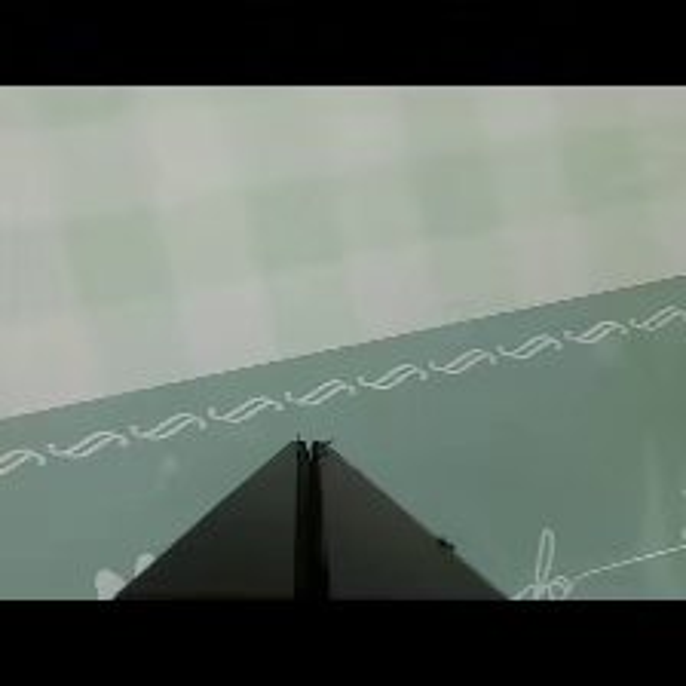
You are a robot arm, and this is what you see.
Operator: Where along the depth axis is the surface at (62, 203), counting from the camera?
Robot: 0.312 m
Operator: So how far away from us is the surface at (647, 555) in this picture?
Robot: 0.363 m
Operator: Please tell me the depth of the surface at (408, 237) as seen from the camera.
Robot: 0.340 m
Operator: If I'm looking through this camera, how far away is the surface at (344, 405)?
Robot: 0.336 m
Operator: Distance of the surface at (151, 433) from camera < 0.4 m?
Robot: yep
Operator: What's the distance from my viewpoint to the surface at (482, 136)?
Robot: 0.345 m
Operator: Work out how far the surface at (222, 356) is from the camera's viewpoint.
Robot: 0.326 m
